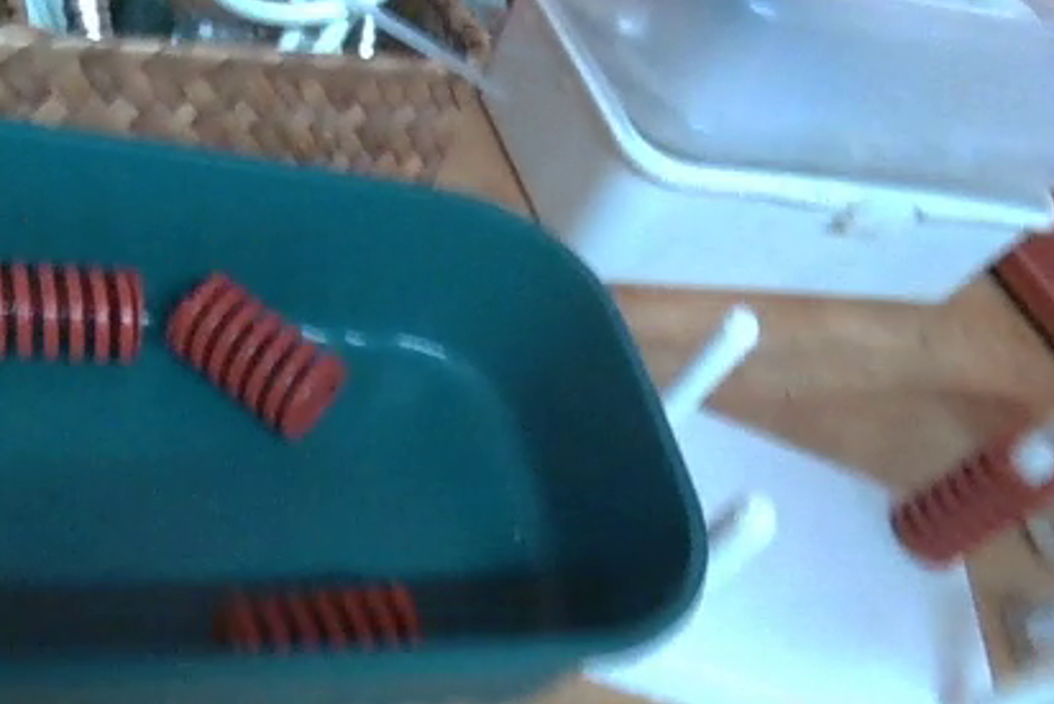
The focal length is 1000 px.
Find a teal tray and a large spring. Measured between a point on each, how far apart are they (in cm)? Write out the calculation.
Teal tray: pixel (172, 177), depth ≈ 29.5 cm
Large spring: pixel (254, 354), depth ≈ 30.8 cm
Offset across the image ≈ 5.6 cm
Depth offset = 30.8 − 29.5 = 1.3 cm
Distance = √(offset across the image² + depth offset²) = √(5.6² + 1.3²) = 5.7 cm
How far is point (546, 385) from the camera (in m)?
0.34
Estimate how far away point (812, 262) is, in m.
0.46
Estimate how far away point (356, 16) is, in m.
0.33
